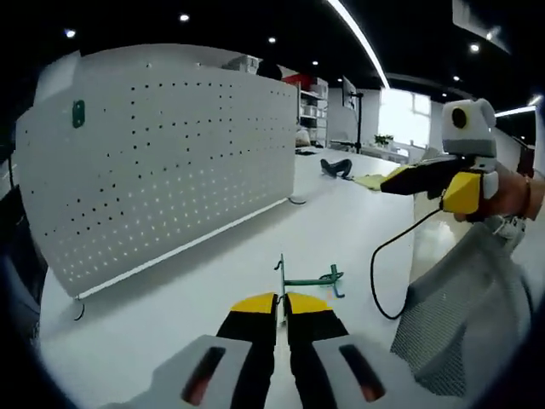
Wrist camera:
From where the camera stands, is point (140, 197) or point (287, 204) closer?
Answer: point (140, 197)
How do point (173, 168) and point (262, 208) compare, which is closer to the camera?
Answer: point (173, 168)
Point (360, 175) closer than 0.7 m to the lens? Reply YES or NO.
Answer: NO.
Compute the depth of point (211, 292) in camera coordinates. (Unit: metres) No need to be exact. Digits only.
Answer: 0.26
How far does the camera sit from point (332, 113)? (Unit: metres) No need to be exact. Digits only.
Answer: 4.80
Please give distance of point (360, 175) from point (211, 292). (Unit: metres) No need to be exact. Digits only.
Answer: 0.97
